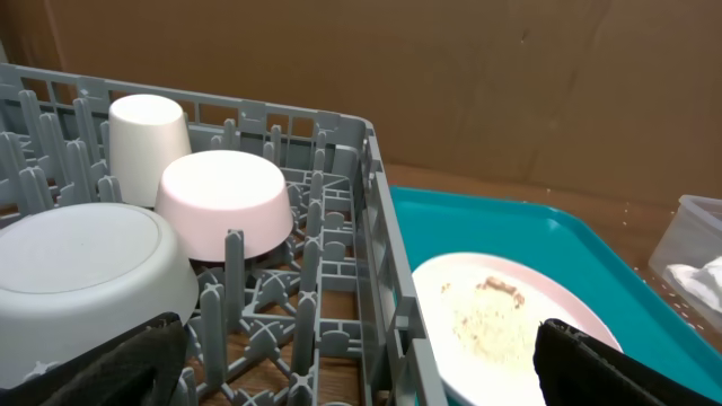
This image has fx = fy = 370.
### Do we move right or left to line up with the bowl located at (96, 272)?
left

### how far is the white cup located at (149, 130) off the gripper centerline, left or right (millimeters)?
left by 177 mm

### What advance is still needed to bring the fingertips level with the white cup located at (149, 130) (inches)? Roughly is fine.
roughly 9 in

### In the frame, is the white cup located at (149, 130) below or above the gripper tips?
above

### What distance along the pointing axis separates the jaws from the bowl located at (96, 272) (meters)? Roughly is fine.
roughly 0.09 m

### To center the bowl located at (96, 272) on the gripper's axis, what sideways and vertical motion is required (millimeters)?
left by 143 mm, then down by 48 mm

